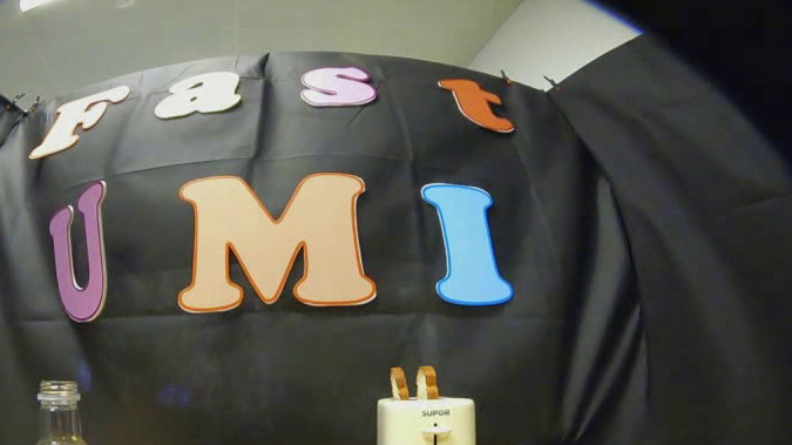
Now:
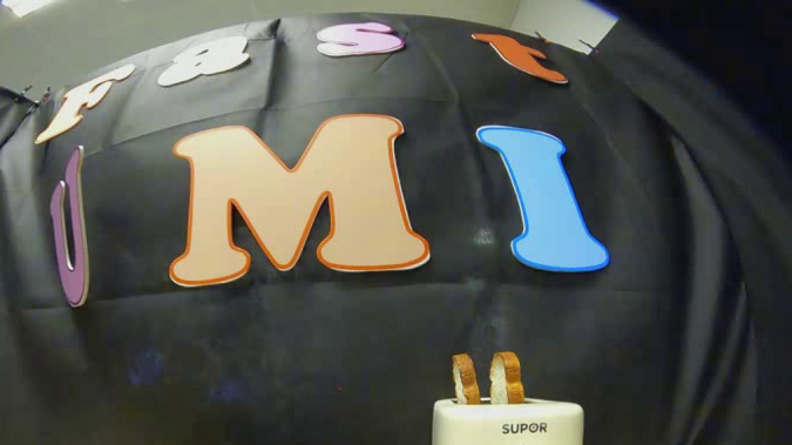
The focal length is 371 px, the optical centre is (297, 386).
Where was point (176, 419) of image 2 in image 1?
[176, 417]
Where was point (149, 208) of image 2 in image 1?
[154, 241]
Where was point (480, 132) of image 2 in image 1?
[424, 189]
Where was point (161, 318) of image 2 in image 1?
[164, 337]
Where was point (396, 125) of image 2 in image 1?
[359, 184]
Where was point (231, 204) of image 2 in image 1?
[228, 247]
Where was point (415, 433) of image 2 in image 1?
[364, 424]
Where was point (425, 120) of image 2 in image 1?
[383, 178]
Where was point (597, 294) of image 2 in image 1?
[501, 321]
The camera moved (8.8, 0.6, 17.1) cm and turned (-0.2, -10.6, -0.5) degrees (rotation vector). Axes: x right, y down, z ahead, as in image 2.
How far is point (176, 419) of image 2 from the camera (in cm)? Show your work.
Same point in image 1: (176, 417)
Lens distortion: small
With the camera's turn undone = (176, 417) rotated by (0.2, 10.6, 0.5) degrees = (248, 414)
Parallax in x = 248 - 176 = 72 px
Pixels from centre = 248 - 297 = -49 px
Depth = (focal length · move right - pixels from centre · move ahead) / parallax = (371 · 8.8 - (-49) · 17.1) / 72 = (3264.8 - (-837.9)) / 72 = 4102.7 / 72 = 57.0 cm
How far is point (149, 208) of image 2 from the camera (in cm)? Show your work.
Same point in image 1: (154, 241)
Lens distortion: too large to triangulate
Depth ≈ 51.9 cm
